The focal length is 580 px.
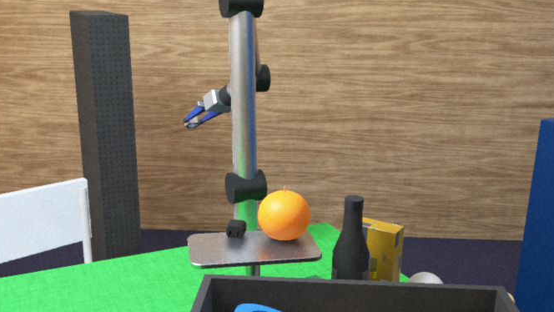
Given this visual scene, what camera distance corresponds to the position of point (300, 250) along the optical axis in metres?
0.89

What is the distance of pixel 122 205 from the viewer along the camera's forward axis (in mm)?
2156

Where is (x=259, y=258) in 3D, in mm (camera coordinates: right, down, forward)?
(-27, 152, 866)

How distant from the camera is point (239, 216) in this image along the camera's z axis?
1235mm

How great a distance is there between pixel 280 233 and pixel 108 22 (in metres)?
1.35

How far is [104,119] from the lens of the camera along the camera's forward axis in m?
2.05

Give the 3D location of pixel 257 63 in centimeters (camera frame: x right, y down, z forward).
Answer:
(-4.5, -21.0, 134.0)

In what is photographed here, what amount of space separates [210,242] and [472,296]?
15.61 inches

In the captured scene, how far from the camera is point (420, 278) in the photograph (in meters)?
1.02

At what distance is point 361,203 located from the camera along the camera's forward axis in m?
0.91

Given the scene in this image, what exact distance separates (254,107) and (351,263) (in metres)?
0.42

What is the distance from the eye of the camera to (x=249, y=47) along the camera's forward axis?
1164mm

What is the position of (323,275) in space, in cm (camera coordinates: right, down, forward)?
(9.3, 23.9, 116.2)

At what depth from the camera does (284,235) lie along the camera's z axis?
2.959 feet

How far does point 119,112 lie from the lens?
6.788 ft

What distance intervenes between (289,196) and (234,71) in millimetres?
367
